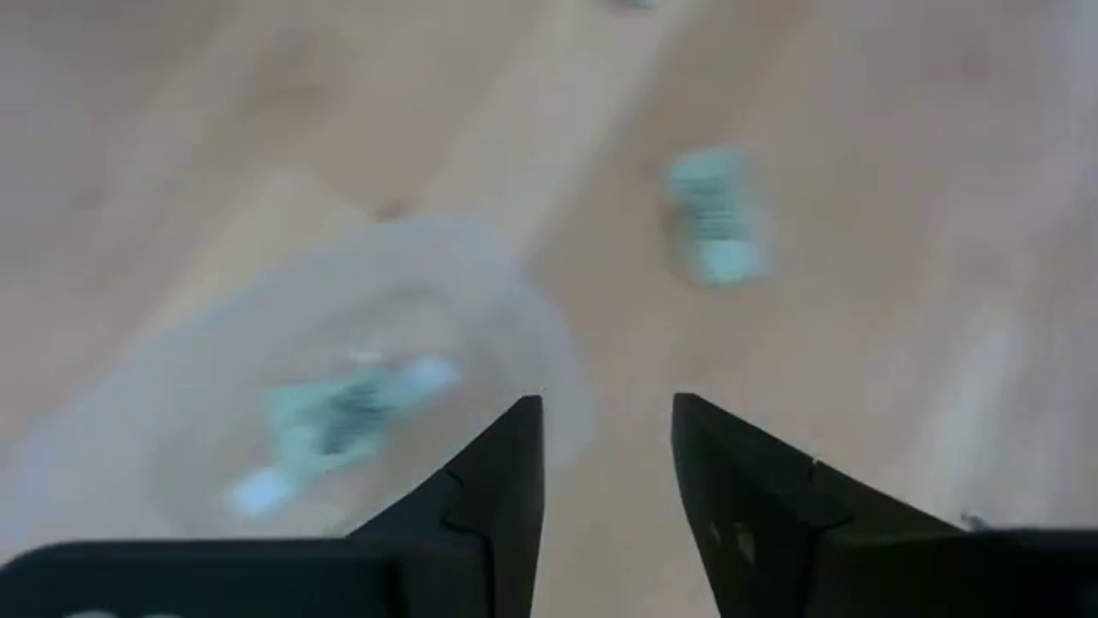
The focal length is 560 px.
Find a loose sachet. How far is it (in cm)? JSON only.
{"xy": [712, 217], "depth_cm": 24.8}
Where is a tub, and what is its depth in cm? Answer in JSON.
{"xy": [371, 371], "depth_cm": 20.1}
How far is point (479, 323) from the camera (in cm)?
21.5
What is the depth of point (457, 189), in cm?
21.9
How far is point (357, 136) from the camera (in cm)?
21.2
